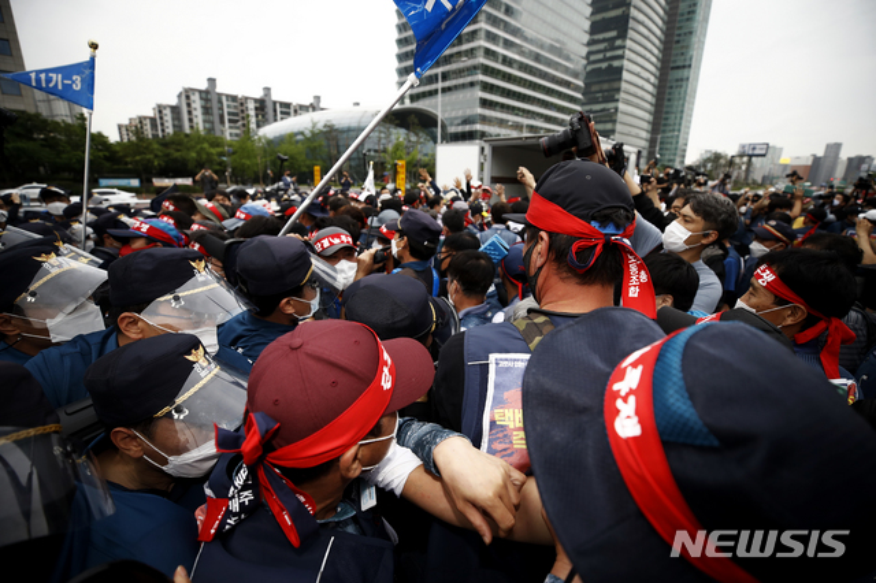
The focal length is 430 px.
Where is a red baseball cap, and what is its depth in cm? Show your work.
Pixel: (336, 378)
Edges: (248, 392), (431, 363)
Size in pixels = √((431 - 248)² + (392 - 363)²) = 185 px
Actual size ≈ 25.6 cm
Depth = focal length · actual size / size in pixels = 430 · 25.6 / 185 = 59.5 cm
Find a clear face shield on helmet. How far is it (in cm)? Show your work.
Pixel: (197, 418)
Edges: (170, 474), (223, 368)
Size in pixels = √((223 - 170)² + (474 - 368)²) = 119 px
Actual size ≈ 20.6 cm
Depth = focal length · actual size / size in pixels = 430 · 20.6 / 119 = 74.4 cm
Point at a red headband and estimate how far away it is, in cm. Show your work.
Pixel: (305, 449)
Edges: (201, 531), (393, 378)
Size in pixels = √((393 - 201)² + (531 - 378)²) = 246 px
Actual size ≈ 32.2 cm
Depth = focal length · actual size / size in pixels = 430 · 32.2 / 246 = 56.3 cm
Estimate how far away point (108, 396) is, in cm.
68.8
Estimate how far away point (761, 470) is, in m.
0.344
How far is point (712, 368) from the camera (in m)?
0.369
